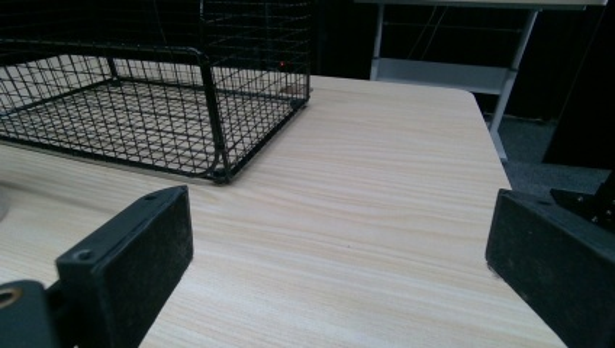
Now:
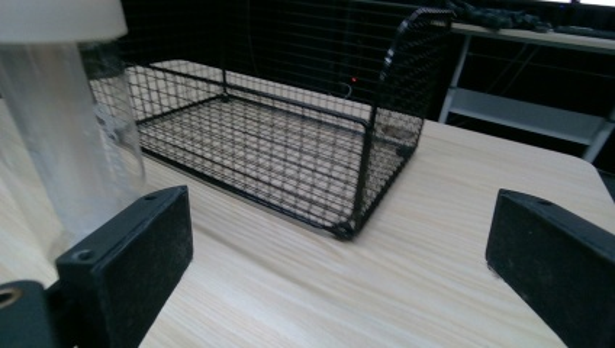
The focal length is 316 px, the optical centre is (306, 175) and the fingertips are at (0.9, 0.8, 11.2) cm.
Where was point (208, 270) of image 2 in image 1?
[67, 234]
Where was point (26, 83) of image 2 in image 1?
out of view
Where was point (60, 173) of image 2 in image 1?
out of view
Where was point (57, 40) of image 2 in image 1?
out of view
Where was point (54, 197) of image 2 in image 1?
out of view
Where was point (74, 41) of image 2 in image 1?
out of view
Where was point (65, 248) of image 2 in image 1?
out of view
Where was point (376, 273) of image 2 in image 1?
[250, 207]
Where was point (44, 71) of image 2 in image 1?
out of view
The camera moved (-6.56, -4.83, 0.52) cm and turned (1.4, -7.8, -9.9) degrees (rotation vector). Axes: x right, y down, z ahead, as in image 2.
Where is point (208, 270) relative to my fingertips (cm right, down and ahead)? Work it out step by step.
Same point in image 1: (67, 234)
Lens distortion: small
Corrected for the turn = (67, 234) rotated by (-1.4, 7.8, 9.9) degrees = (122, 201)
Disparity in x = 122 − 208 = -86 px
Pixels from centre = 122 − 306 = -184 px
Depth = (focal length × move right − pixels from centre × move ahead) ÷ disparity = (316 × (-6.56) − (-184) × 0.52) ÷ (-86) = (-2072.96 − (-95.68)) ÷ (-86) = -1977.28 ÷ (-86) = 23.0 cm
Right of the camera ≈ -7.2 cm
Down from the camera ≈ 7.0 cm
From the fingertips = (right, down, depth) − fingertips = (-7.2, 7.0, 23.0) − (0.9, 0.8, 11.2) = (-8.1, 6.2, 11.8) cm
If I closed now, would that point be between the fingertips? no
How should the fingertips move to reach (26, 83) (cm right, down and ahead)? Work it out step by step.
Same point in image 1: out of view, so can't triangulate
Depth by eye ≈ 14.4 cm
Right of the camera = (x − centre x) × depth ÷ focal length = (26 − 306) × 14.4 ÷ 316 = -12.8 cm
Down from the camera = (y − centre y) × depth ÷ focal length = (83 − 175) × 14.4 ÷ 316 = -4.2 cm
From the fingertips = (right, down, depth) − fingertips = (-12.8, -4.2, 14.4) − (0.9, 0.8, 11.2) = (-13.7, -5.0, 3.2) cm
If I closed now, would that point be between the fingertips? no
